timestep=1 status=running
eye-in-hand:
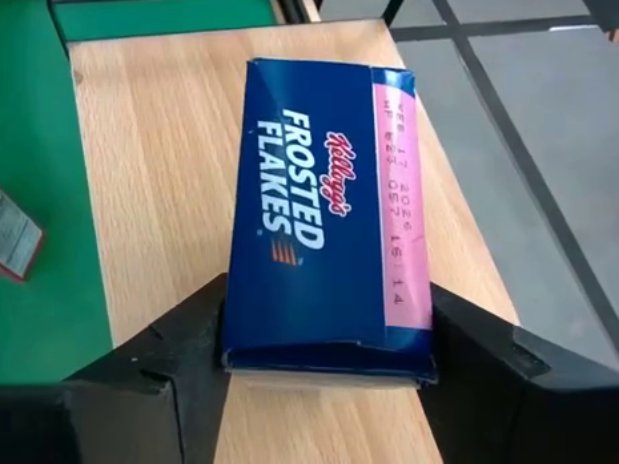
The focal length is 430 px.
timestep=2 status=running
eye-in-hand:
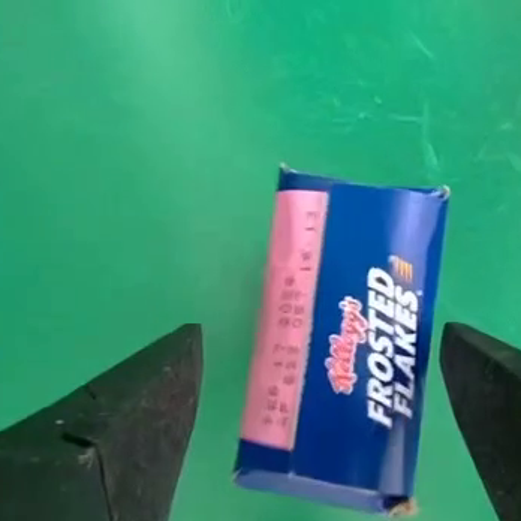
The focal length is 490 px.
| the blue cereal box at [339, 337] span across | 3.8 centimetres |
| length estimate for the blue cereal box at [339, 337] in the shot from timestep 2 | 6.8 centimetres |
